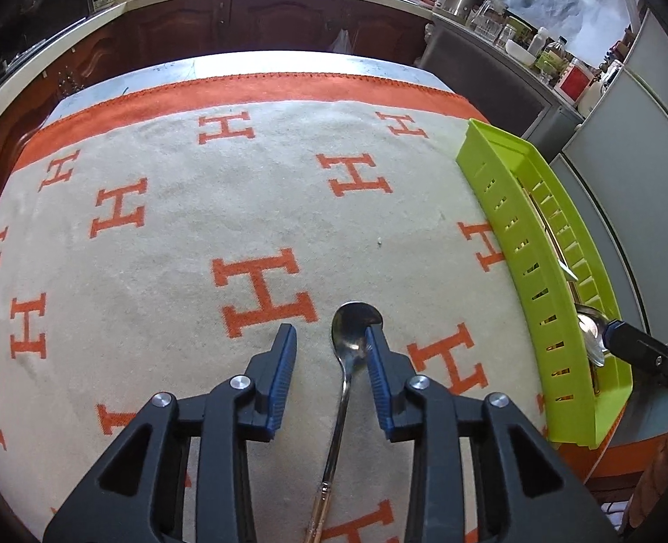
Of the point at <455, 82> and the point at <558, 310>, the more remote from the camera is the point at <455, 82>.
Checking the point at <271, 185> against the point at <430, 64>, the one with less depth is the point at <271, 185>.
The vector from the point at <271, 185> to the point at <539, 272> has a length of 20.2 cm.
